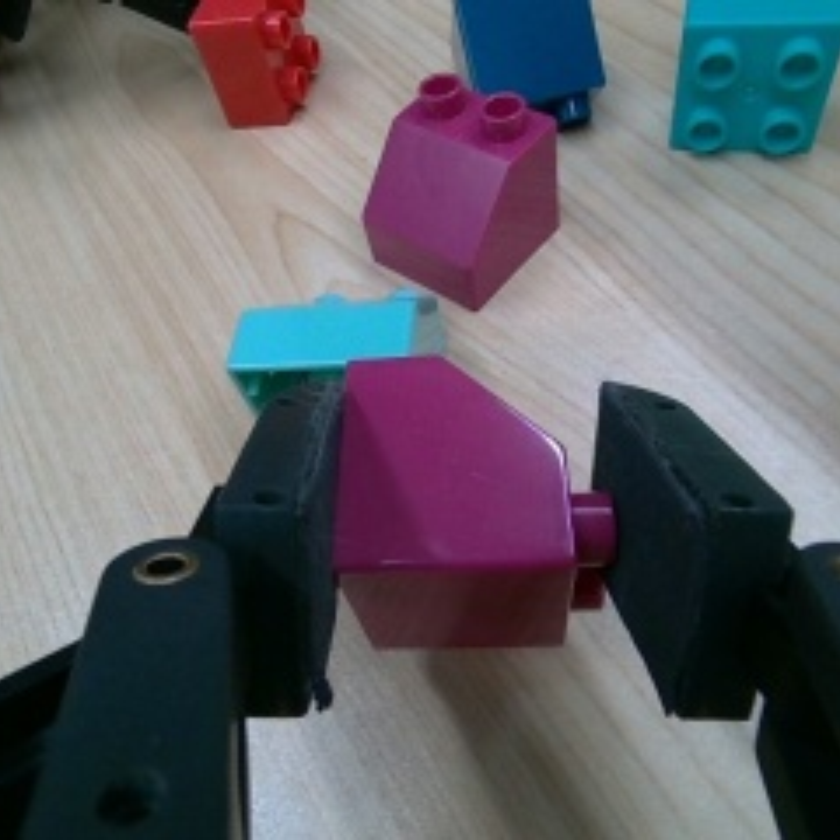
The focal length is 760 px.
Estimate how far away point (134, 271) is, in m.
0.20
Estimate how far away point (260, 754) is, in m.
0.12
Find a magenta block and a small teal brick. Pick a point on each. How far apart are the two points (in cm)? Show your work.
Magenta block: at (463, 197), depth ≈ 15.4 cm
Small teal brick: at (761, 43), depth ≈ 15.6 cm
Difference across the image ≈ 7.0 cm
Depth difference = 15.6 − 15.4 = 0.2 cm
Distance = √(difference across the image² + depth difference²) = √(7.0² + 0.2²) = 7.0 cm
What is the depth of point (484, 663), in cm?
12.3
